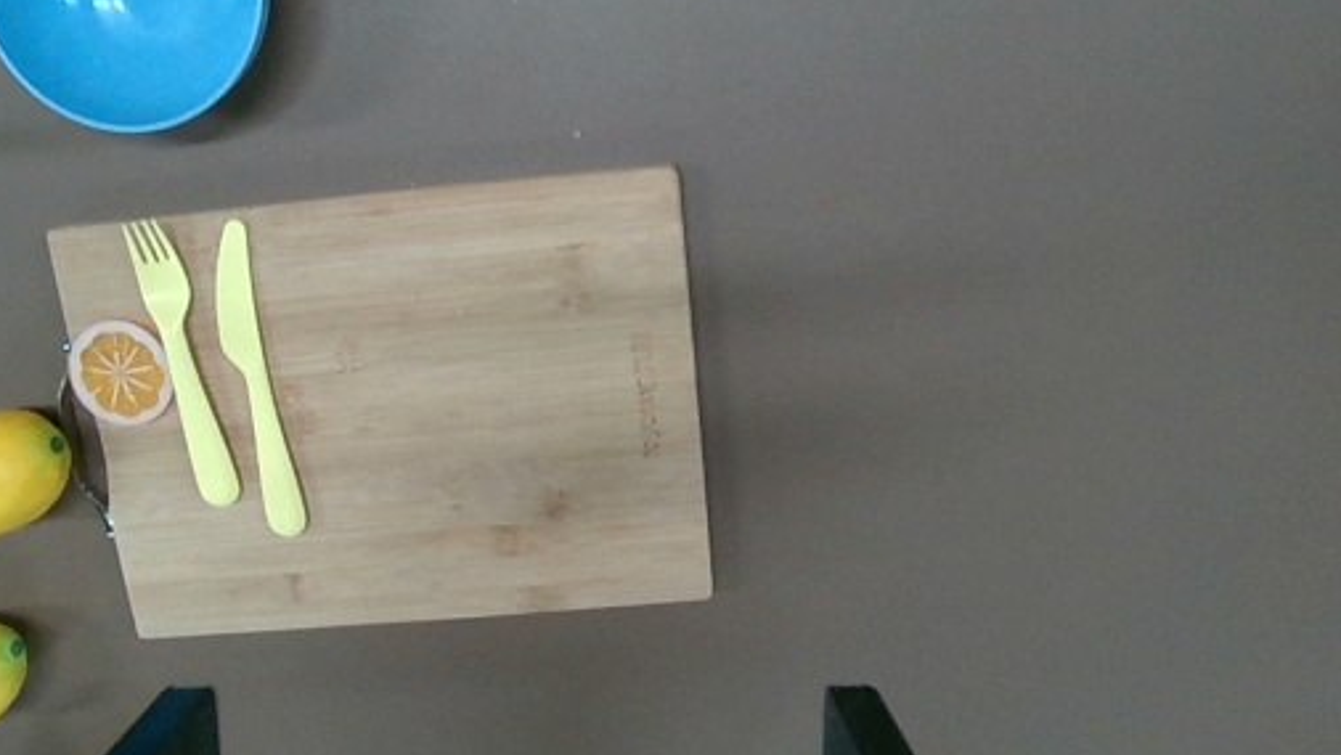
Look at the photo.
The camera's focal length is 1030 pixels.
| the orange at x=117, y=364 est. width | 54 mm |
